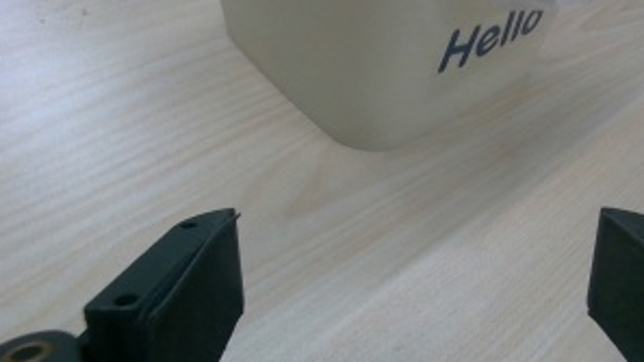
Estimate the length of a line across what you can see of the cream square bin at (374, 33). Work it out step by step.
Real size: about 15.6 cm
Edge pixels: (239, 46), (536, 46)
Size in pixels = 536 - 239 = 297 px
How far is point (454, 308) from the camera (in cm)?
17.7
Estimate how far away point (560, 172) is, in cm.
22.8
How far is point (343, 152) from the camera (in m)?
0.22
